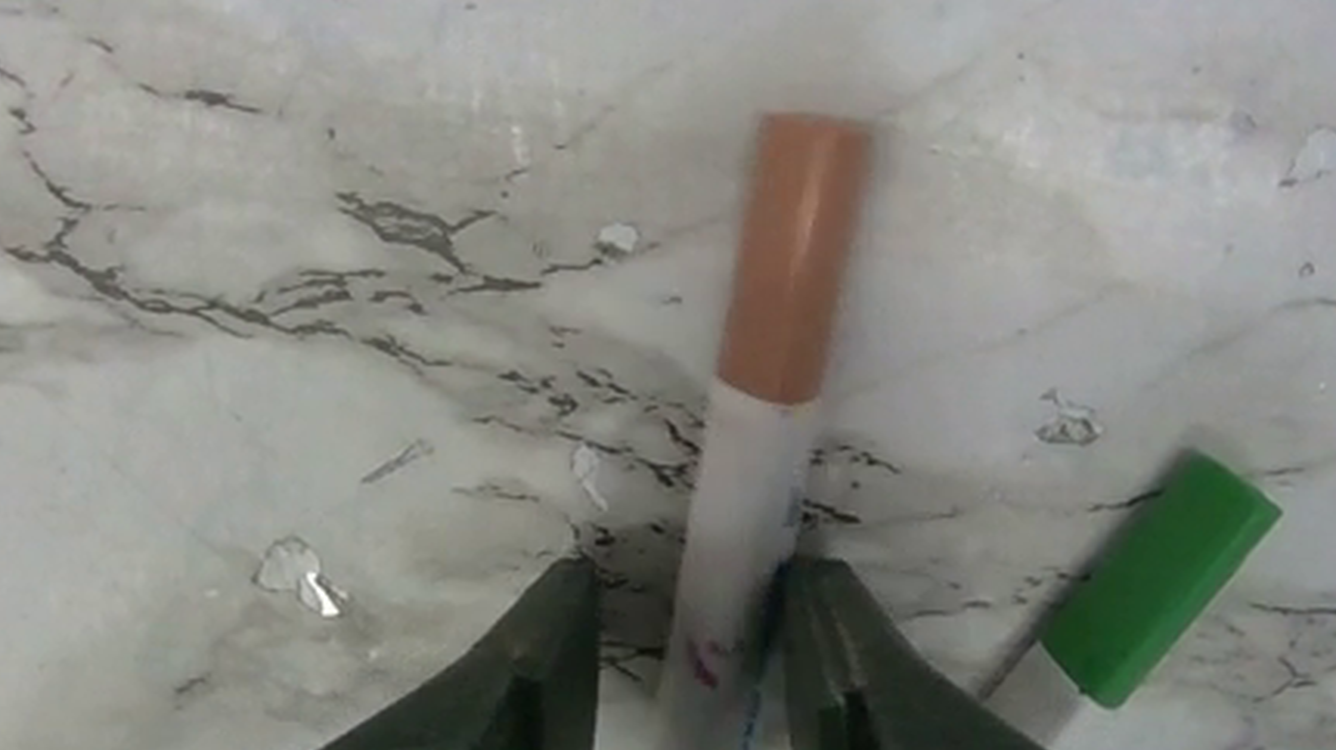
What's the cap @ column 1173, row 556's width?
about 1.3 centimeters
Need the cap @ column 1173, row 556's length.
about 3.0 centimeters
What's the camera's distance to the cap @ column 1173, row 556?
about 14.2 centimeters
